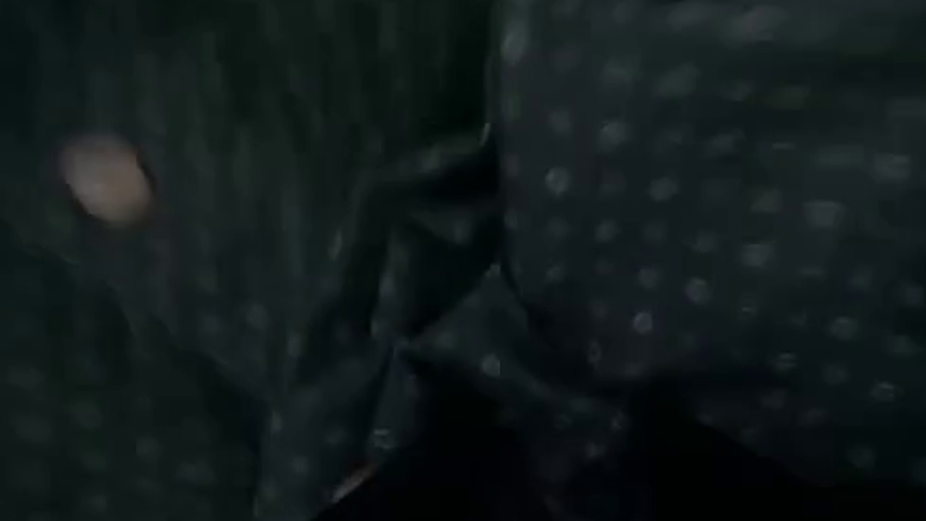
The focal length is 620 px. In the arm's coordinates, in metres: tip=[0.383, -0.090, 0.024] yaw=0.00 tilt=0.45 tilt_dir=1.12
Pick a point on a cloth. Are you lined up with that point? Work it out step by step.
Cloth: at (557, 427)
Where the gripper would land: (561, 419)
Gap right in the image ≈ -0.003 m
Gap up in the image ≈ -0.001 m
Image right, in the arm's axes = (cos(yaw), sin(yaw)) = (cos(0.00), sin(0.00)) = (1.000, 0.000)
Image up, in the arm's axes = (-sin(yaw), cos(yaw)) = (0.000, 1.000)
Move = gap right × image right + gap up × image up = -0.003 × (1.000, 0.000) + (-0.001) × (0.000, 1.000) = (-0.003, -0.001) m
Goal = tip + move = (0.383, -0.090) + (-0.003, -0.001) = (0.380, -0.091) m
Distance to move = √((-0.003)² + (-0.001)²) = 0.003 m
Lined up (within 0.02 m)? 0.003 < 0.02, so yes
